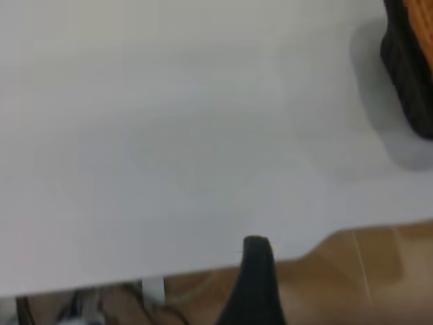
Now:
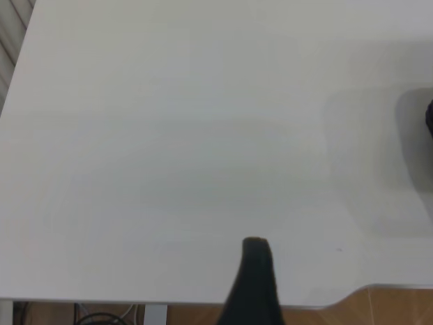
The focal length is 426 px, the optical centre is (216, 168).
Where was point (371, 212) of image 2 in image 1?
[334, 159]
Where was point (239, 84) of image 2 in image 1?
[189, 45]
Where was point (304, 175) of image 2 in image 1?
[266, 132]
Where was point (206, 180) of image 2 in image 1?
[171, 153]
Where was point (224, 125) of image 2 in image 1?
[180, 92]
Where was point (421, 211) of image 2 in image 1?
[382, 150]
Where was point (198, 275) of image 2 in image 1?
[177, 247]
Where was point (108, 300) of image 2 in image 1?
[95, 284]
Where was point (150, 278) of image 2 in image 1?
[132, 257]
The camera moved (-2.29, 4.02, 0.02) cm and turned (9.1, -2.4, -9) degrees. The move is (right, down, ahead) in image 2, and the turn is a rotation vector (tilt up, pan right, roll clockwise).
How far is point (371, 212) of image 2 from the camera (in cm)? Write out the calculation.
Match in image 1: (334, 159)
Lens distortion: small
Without the rotation = (334, 159) rotated by (-9.1, 2.4, 9) degrees = (350, 248)
Disparity in y = 248 − 212 = 36 px
Pixels from centre = 248 − 168 = 80 px
Depth = (focal length × move down − pixels from centre × move ahead) ÷ disparity = (426 × 4.02 − 80 × 0.02) ÷ 36 = (1712.52 − 1.6) ÷ 36 = 1710.92 ÷ 36 = 47.5 cm
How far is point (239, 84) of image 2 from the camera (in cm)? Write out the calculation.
Match in image 1: (189, 45)
Lens distortion: small
Without the rotation = (189, 45) rotated by (-9.1, 2.4, 9) degrees = (221, 114)
Disparity in y = 114 − 84 = 30 px
Pixels from centre = 114 − 168 = -54 px
Depth = (focal length × move down − pixels from centre × move ahead) ÷ disparity = (426 × 4.02 − (-54) × 0.02) ÷ 30 = (1712.52 − (-1.08)) ÷ 30 = 1713.6 ÷ 30 = 57.1 cm
